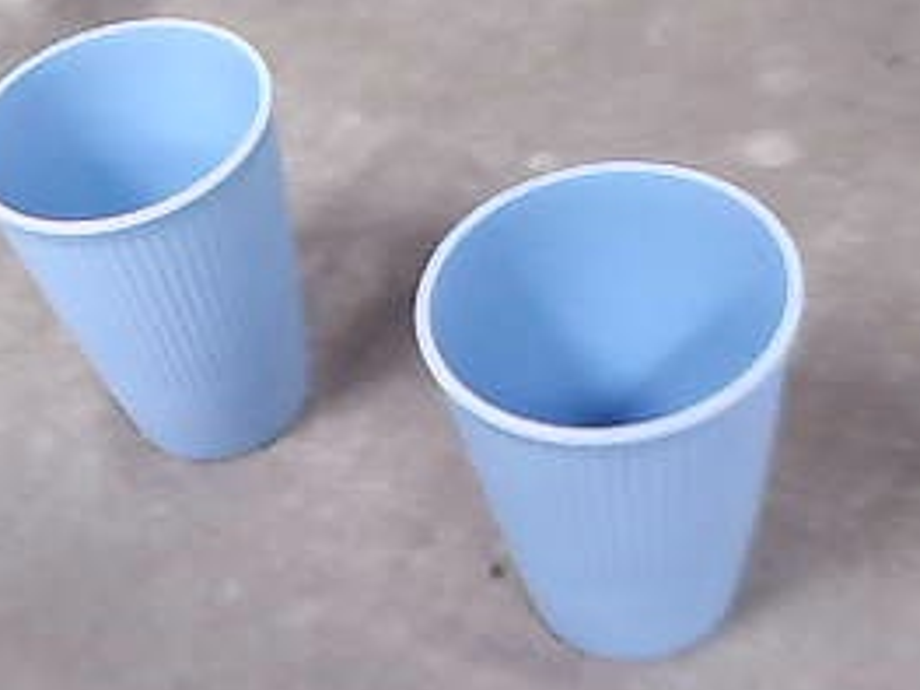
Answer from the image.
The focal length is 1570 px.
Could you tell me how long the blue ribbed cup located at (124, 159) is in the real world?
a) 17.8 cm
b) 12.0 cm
b) 12.0 cm
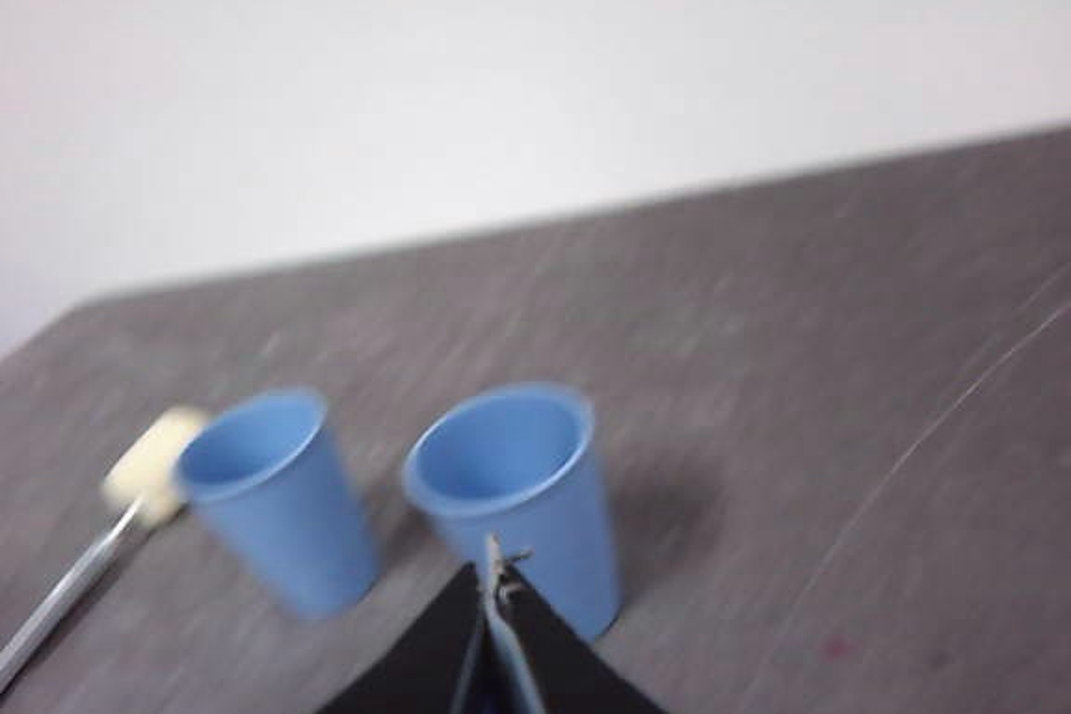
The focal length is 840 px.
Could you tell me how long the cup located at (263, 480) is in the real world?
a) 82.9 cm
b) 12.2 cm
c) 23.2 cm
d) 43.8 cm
b) 12.2 cm
